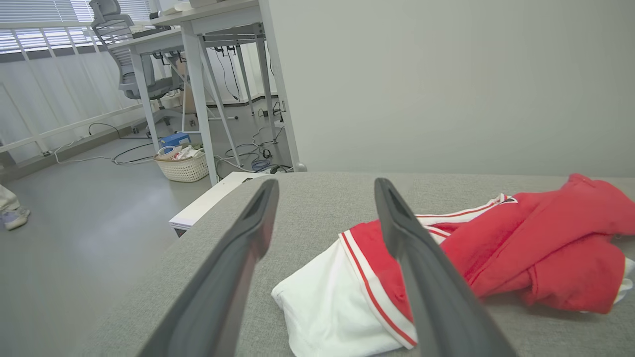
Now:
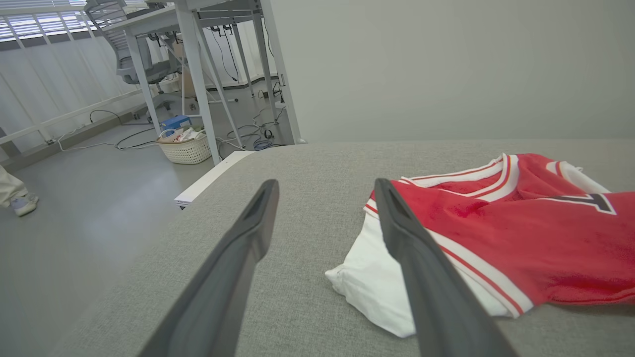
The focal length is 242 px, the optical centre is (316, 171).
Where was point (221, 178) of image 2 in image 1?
[218, 207]
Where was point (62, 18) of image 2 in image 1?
[69, 32]
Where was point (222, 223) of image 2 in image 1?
hidden
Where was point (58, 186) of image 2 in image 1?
[51, 199]
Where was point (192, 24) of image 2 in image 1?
[196, 46]
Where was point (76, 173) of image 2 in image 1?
[71, 186]
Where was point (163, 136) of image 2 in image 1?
[162, 153]
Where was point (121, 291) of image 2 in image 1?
[111, 330]
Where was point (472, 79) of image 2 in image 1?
[468, 112]
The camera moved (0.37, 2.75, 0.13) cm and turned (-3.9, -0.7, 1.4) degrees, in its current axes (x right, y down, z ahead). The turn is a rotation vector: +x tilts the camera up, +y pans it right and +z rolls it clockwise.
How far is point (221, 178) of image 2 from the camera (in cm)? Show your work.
In image 1: (218, 207)
Lens distortion: small
With the camera's turn undone = (218, 207) rotated by (3.9, 0.7, -1.4) degrees = (223, 192)
Disparity in y = 192 - 178 = 14 px
Pixels from centre = 192 - 171 = 21 px
Depth = (focal length * move down - pixels from centre * move ahead) / disparity = (242 * 2.75 - 21 * 0.13) / 14 = (665.5 - 2.73) / 14 = 662.77 / 14 = 47.3 cm
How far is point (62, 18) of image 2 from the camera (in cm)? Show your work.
In image 1: (69, 32)
Lens distortion: too large to triangulate
Depth ~ 205.2 cm
